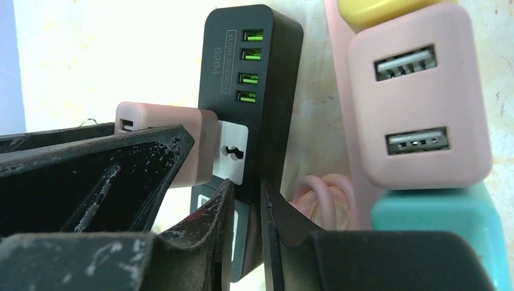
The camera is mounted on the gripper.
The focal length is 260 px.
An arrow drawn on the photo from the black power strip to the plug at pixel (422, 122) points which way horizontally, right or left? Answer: right
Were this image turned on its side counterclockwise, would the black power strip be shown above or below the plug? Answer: below
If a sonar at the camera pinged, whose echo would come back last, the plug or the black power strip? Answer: the black power strip
